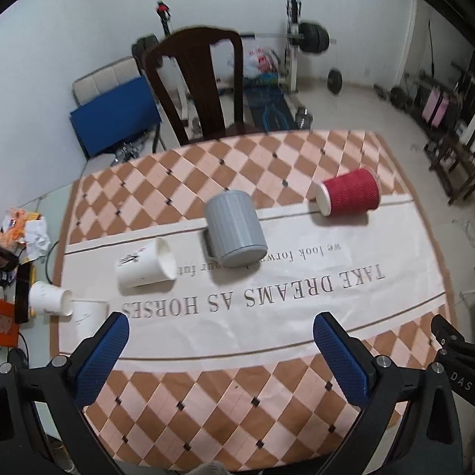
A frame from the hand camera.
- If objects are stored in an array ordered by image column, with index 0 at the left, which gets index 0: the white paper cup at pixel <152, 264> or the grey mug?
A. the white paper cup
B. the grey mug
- A
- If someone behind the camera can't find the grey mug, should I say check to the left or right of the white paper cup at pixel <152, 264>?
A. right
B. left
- A
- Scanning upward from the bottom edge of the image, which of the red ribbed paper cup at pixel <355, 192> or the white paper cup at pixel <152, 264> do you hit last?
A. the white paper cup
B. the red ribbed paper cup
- B
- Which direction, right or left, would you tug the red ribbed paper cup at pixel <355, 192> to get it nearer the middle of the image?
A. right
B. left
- B
